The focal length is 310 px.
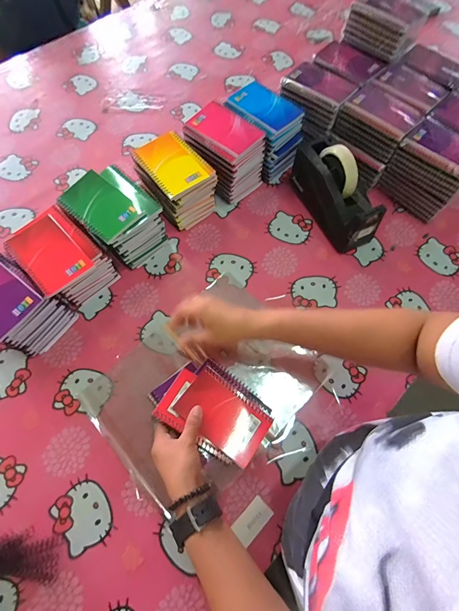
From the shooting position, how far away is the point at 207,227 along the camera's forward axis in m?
0.607

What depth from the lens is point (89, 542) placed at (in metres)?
0.409

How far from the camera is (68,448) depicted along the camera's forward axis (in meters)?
0.454

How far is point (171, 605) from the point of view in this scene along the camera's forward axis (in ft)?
1.276

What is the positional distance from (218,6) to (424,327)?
44.22 inches

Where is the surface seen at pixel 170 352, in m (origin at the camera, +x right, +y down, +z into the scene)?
(-0.100, 0.079, 0.516)

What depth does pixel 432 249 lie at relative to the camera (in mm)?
600

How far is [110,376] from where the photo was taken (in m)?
0.494

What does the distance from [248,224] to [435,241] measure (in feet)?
1.220

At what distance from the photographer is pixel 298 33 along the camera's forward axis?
0.876 m

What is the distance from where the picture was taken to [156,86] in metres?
0.780

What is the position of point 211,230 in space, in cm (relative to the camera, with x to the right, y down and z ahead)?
(-3.6, -14.8, 60.4)

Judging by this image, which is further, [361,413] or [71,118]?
[71,118]

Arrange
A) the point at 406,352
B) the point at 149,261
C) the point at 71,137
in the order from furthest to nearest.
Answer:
the point at 71,137 → the point at 149,261 → the point at 406,352

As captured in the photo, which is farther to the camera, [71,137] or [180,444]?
[71,137]

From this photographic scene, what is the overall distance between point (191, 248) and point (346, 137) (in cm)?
38.9

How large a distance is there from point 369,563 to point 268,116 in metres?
0.641

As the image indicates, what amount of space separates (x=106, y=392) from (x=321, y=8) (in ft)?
4.032

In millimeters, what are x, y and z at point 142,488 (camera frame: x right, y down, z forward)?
(-123, 260, 434)

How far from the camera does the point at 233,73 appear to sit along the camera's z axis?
80.3 cm

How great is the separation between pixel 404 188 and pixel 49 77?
2.964 ft

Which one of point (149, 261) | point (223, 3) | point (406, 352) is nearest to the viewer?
point (406, 352)

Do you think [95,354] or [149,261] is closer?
[95,354]
